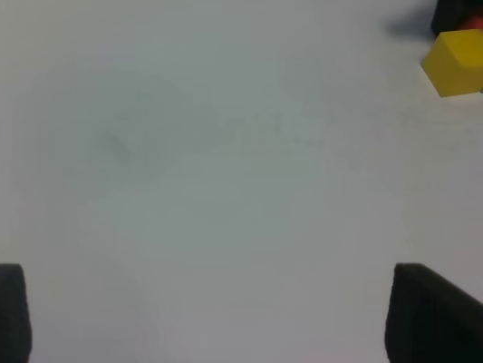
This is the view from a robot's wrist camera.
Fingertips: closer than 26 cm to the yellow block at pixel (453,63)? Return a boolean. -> False
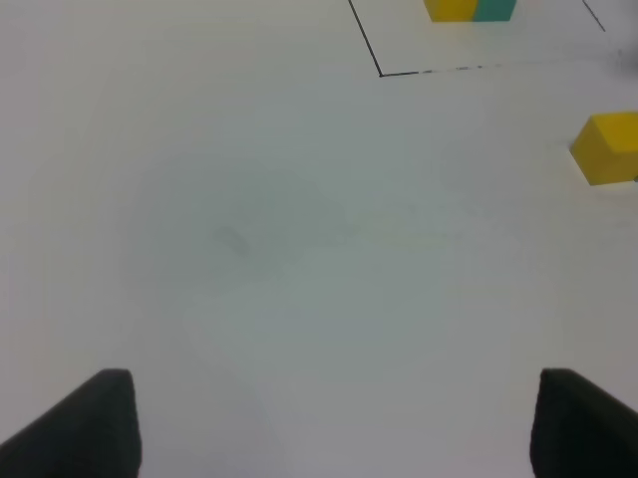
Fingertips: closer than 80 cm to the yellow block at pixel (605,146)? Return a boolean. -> True
